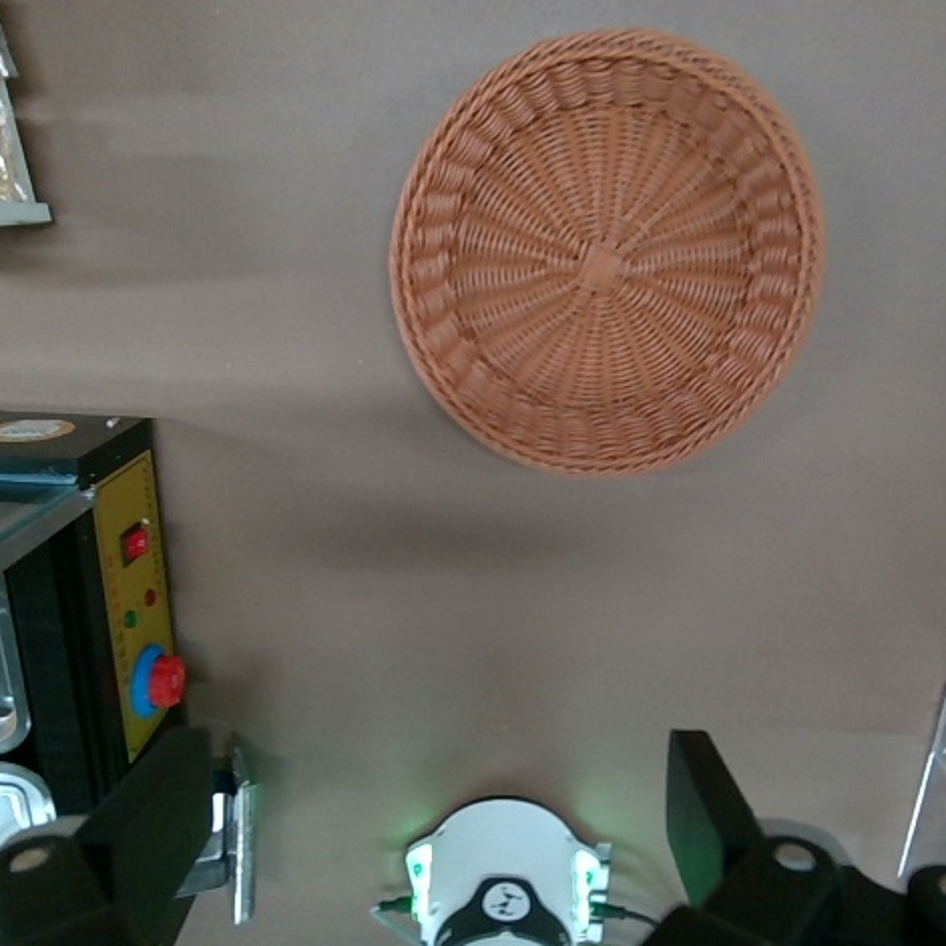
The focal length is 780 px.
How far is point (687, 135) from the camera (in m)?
0.536
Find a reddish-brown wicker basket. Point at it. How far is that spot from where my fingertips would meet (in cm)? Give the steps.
Where the fingertips would meet: pixel (445, 742), depth ~ 16.3 cm
Reddish-brown wicker basket: pixel (607, 242), depth ~ 56.6 cm
Ahead = object depth - fingertip depth = 56.6 - 16.3 = 40.3 cm
Right of the fingertips ~ 8.8 cm
Down from the fingertips ~ -23.4 cm
Straight-line distance = sqrt(ahead**2 + right**2 + down**2) = sqrt(40.3**2 + 8.8**2 + (-23.4)**2) = 47.4 cm
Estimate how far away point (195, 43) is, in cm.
53.8
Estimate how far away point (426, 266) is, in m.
0.551
